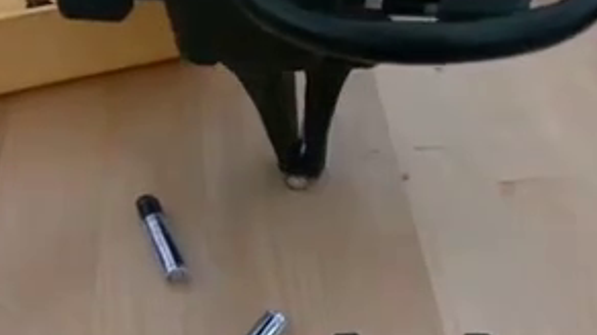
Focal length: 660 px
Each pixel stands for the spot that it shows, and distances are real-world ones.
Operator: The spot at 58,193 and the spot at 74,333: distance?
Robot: Around 7.4 cm
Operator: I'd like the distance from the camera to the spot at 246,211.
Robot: Around 30.5 cm
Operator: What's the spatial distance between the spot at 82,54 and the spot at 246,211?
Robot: Around 11.3 cm
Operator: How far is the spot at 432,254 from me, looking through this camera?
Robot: Around 29.1 cm
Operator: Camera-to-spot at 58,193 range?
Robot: Around 30.9 cm
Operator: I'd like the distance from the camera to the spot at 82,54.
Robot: Around 33.7 cm
